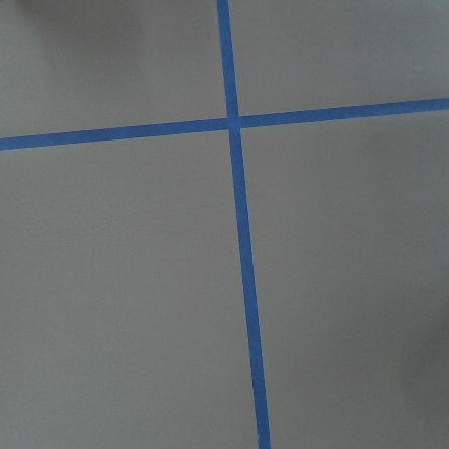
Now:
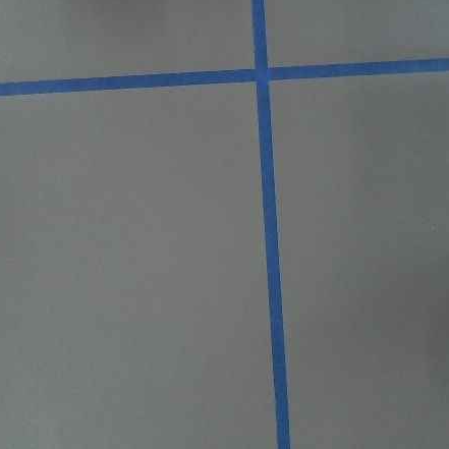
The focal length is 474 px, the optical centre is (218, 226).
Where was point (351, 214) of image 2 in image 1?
[323, 251]
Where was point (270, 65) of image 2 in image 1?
[241, 114]
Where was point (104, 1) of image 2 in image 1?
[84, 60]
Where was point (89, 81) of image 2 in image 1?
[71, 135]
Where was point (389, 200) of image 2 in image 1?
[358, 236]
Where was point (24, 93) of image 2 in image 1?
[11, 147]
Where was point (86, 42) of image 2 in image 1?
[67, 98]
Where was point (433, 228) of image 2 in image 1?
[401, 262]
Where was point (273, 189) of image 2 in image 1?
[248, 230]
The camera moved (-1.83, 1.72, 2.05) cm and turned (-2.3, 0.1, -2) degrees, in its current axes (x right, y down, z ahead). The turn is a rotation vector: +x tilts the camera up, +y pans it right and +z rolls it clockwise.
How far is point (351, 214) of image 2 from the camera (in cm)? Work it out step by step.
Same point in image 1: (323, 251)
Lens distortion: small
Without the rotation = (323, 251) rotated by (2.3, -0.1, 2) degrees = (321, 236)
Shift in x = 321 - 351 = -30 px
Pixels from centre = 321 - 218 = 103 px
Depth = (focal length * move right - pixels from centre * move ahead) / shift = (474 * (-1.83) - 103 * 2.05) / (-30) = (-867.42 - 211.15) / (-30) = -1078.57 / (-30) = 36.0 cm
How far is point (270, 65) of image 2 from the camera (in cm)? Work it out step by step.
Same point in image 1: (241, 114)
Lens distortion: small
Without the rotation = (241, 114) rotated by (2.3, -0.1, 2) degrees = (245, 95)
Shift in y = 95 - 65 = 30 px
Pixels from centre = 95 - 226 = -131 px
Depth = (focal length * move down - pixels from centre * move ahead) / shift = (474 * 1.72 - (-131) * 2.05) / 30 = (815.28 - (-268.55)) / 30 = 1083.83 / 30 = 36.1 cm
